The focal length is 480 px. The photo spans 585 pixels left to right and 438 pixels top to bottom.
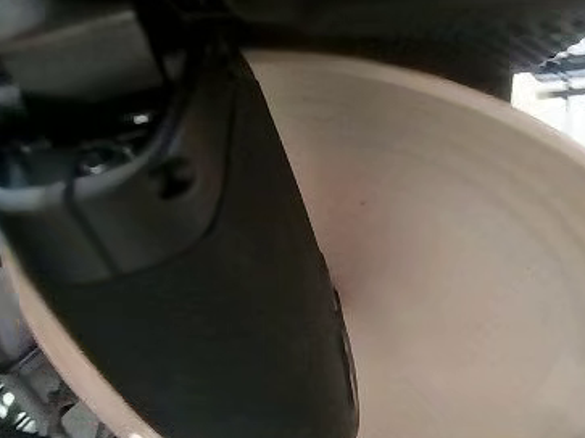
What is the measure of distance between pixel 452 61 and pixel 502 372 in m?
0.098

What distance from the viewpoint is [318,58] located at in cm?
7.5

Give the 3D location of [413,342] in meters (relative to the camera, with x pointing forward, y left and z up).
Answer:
(0.134, -0.035, -0.035)

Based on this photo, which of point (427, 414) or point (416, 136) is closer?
point (416, 136)

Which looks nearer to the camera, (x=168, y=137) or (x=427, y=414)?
(x=168, y=137)

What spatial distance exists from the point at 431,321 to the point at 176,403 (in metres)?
0.075

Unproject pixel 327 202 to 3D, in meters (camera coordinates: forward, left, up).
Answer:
(0.117, -0.009, 0.004)

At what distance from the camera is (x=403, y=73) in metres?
0.077

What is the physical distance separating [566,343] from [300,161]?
0.087m

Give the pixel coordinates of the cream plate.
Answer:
[532,385]

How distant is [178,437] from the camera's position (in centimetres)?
8.9

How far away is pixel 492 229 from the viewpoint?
4.31 inches

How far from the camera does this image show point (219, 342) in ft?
0.224

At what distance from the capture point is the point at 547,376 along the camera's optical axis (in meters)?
0.128

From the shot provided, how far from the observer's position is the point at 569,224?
0.103m

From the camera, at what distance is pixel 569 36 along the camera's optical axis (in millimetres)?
62

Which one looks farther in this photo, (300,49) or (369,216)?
(369,216)
